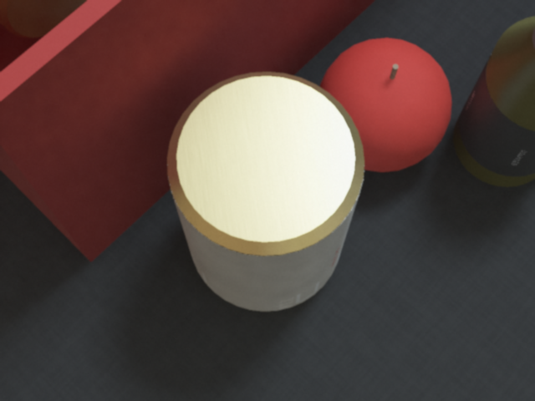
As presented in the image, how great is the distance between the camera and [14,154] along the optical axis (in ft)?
0.932

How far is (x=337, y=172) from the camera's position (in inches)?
12.28

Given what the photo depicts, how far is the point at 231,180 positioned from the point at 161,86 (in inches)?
2.05

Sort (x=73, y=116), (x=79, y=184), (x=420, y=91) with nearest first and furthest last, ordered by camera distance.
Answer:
(x=73, y=116) → (x=79, y=184) → (x=420, y=91)

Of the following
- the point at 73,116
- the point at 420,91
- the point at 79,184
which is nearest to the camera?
the point at 73,116

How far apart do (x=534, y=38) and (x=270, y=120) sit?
0.368ft

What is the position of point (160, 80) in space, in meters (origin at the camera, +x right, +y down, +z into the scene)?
(-0.042, -0.047, 0.329)

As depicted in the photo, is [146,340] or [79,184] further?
[146,340]

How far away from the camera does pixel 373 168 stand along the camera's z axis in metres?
0.402

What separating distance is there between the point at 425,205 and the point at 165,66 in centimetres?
16.4

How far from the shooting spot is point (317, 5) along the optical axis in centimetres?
40.0

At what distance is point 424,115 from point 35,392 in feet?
0.721

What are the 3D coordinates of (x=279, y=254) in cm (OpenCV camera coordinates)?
(0.4, 1.9, 30.6)

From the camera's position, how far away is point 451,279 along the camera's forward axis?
0.412 m

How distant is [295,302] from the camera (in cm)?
39.5

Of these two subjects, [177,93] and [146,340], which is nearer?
[177,93]

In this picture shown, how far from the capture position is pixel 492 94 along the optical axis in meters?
0.365

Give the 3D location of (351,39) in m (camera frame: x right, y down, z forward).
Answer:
(0.045, -0.086, 0.454)

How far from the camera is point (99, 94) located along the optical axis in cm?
29.9

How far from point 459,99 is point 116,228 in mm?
188

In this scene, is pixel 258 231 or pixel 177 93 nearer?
pixel 258 231

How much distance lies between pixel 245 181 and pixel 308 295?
0.104 m

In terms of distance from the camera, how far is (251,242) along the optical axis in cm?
30.4
